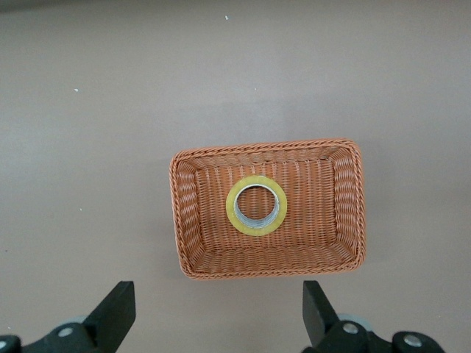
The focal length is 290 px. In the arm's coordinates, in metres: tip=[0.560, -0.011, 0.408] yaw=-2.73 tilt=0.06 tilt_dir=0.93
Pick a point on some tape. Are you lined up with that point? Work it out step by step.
Tape: at (256, 206)
Spot straight below the gripper: (243, 189)
Error right in the picture ≈ 0.023 m
Error up in the picture ≈ -0.040 m
Picture right, in the arm's axes = (cos(yaw), sin(yaw)) = (cos(-2.73), sin(-2.73)) = (-0.916, -0.400)
Picture up, in the arm's axes = (-sin(yaw), cos(yaw)) = (0.400, -0.916)
Move = error right × picture right + error up × picture up = 0.023 × (-0.916, -0.400) + (-0.040) × (0.400, -0.916) = (-0.037, 0.027) m
New position = tip + move = (0.560, -0.011) + (-0.037, 0.027) = (0.523, 0.016) m
Length of the move = √((-0.037)² + 0.027²) = 0.046 m
Lined up (within 0.02 m)? 0.046 ≥ 0.02, so no
